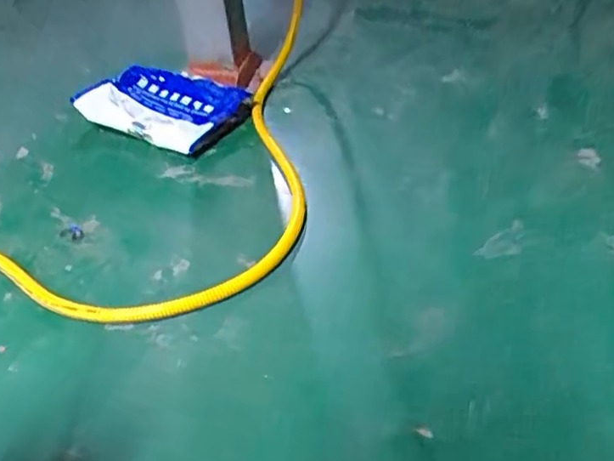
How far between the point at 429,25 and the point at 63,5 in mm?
760

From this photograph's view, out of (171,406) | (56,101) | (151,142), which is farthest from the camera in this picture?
(56,101)

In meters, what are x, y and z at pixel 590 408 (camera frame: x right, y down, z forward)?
(0.269, 0.169, 0.529)

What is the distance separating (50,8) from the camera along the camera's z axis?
3.968 feet

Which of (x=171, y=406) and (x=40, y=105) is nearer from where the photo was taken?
(x=171, y=406)

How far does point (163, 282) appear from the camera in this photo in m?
0.76

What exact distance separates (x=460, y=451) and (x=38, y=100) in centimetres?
100.9

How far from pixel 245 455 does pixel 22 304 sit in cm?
37.0

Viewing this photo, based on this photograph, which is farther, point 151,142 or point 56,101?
point 56,101

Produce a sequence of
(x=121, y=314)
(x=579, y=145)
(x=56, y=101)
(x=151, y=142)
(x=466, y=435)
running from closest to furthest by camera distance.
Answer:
(x=466, y=435) < (x=121, y=314) < (x=579, y=145) < (x=151, y=142) < (x=56, y=101)

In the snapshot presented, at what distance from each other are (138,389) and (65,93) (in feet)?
2.44

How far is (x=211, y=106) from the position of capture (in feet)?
3.43

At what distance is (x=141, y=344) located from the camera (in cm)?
67.9

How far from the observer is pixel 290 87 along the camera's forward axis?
1.31m

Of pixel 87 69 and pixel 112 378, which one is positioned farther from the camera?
pixel 87 69

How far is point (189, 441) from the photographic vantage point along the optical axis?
0.59m

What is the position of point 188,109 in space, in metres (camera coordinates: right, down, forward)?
(-0.213, -0.220, 1.050)

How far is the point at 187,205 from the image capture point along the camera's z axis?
923mm

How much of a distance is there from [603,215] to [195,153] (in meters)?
0.69

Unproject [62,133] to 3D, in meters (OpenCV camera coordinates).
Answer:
(-0.458, -0.183, 1.100)

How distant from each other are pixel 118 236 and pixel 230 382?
0.33 metres

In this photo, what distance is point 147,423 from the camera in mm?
610

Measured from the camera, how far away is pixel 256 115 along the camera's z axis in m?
1.04
